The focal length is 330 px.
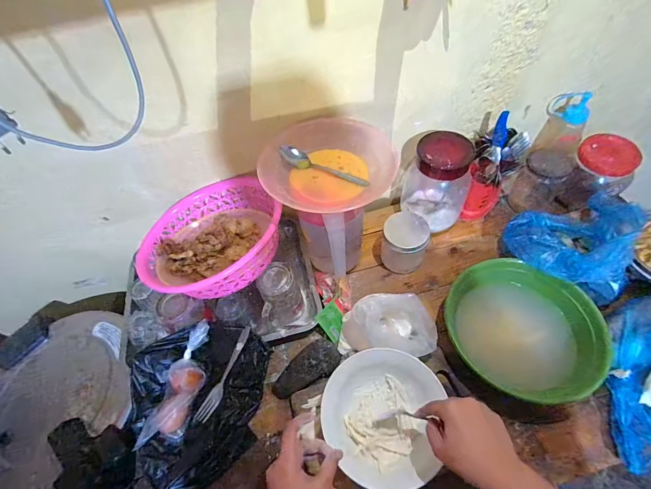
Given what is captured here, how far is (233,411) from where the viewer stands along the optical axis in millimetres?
557

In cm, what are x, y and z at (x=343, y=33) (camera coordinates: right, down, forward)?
(2.7, -31.9, 50.1)

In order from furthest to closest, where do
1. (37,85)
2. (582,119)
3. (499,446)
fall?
(582,119)
(37,85)
(499,446)

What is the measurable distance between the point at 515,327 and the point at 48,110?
83.1 centimetres

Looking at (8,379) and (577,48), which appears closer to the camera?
(577,48)

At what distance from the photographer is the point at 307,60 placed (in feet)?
1.704

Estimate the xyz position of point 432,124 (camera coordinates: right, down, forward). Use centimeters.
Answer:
(21.6, -24.2, 67.1)

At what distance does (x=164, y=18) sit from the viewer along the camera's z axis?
0.437m

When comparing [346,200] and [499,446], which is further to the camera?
[346,200]

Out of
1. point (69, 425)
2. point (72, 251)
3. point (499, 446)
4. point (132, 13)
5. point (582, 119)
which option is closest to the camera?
point (499, 446)

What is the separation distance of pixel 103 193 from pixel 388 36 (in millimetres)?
604

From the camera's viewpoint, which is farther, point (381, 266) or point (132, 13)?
point (381, 266)

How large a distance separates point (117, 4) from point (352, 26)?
311 millimetres

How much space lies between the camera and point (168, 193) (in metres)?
0.670

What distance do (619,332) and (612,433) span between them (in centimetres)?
16.4

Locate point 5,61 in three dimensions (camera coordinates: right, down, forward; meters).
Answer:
(-0.414, -0.237, 0.428)

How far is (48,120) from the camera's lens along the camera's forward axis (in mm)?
509

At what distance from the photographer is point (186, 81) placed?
504 millimetres

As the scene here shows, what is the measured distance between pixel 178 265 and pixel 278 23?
1.364 ft

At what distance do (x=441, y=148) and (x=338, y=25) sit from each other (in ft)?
0.902

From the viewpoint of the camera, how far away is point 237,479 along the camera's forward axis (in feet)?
1.713

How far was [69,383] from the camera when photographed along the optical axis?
687 millimetres

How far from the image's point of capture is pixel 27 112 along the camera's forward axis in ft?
1.587
